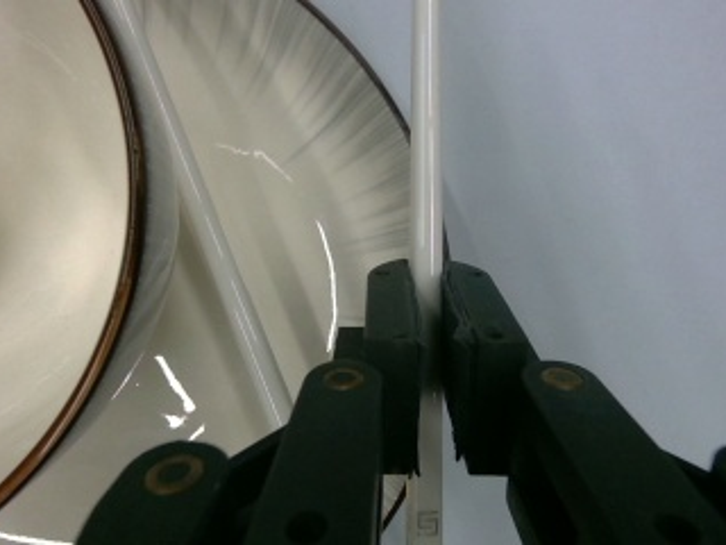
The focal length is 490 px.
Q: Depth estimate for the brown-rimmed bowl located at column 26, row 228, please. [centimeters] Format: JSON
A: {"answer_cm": 12.1}
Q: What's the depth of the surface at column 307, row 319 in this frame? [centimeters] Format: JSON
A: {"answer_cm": 13.9}
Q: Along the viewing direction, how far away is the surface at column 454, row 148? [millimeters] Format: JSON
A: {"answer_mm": 150}
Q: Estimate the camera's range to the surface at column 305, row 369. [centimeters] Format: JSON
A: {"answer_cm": 13.8}
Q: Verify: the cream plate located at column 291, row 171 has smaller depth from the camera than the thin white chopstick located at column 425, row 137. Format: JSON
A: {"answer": false}
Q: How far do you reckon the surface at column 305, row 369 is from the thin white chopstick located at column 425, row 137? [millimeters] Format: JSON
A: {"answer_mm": 74}
